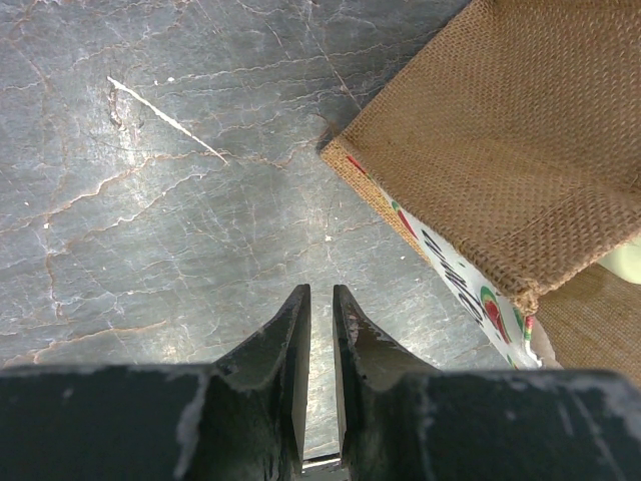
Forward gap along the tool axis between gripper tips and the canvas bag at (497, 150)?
2.1 in more.
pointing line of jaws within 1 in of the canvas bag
No
